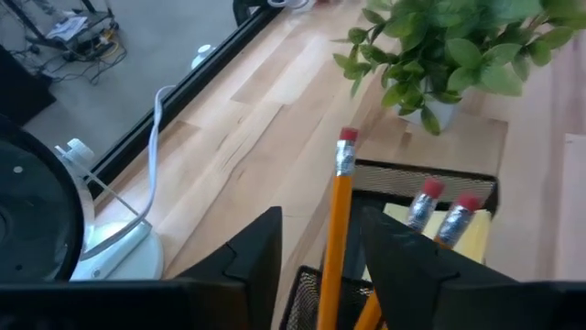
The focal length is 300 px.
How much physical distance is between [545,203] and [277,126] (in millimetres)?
254

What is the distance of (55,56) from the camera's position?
7.736 feet

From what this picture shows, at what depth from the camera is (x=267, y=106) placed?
1.197 feet

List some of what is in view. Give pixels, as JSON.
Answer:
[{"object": "orange pencil", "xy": [339, 230]}]

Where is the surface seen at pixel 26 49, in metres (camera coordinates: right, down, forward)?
(-2.065, -0.902, 2.250)

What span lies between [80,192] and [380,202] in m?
0.208

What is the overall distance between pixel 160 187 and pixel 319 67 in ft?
0.816

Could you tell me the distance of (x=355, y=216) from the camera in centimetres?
25.3

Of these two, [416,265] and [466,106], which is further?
[466,106]

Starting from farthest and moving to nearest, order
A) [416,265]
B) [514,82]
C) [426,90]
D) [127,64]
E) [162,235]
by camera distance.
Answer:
[127,64], [162,235], [426,90], [514,82], [416,265]

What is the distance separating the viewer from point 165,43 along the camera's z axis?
7.240 ft

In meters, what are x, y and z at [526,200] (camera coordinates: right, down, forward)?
(0.187, 0.026, 0.237)

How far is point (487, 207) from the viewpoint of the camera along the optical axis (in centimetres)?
20.5

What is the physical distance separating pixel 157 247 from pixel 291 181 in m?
0.134

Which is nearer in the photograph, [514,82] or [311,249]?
[514,82]

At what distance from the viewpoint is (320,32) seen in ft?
1.474

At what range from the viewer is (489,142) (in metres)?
0.275

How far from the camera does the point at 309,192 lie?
0.914 feet
